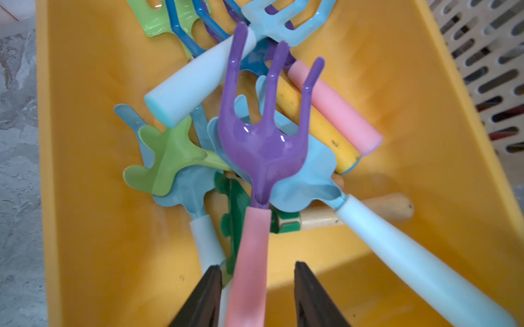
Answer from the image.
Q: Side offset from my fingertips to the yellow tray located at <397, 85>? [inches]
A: 4 in to the right
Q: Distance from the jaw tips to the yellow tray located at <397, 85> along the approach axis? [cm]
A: ~8 cm
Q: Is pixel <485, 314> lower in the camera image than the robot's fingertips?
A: yes
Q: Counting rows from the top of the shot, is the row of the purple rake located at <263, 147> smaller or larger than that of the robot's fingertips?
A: smaller
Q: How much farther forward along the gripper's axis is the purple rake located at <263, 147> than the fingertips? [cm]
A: ~4 cm
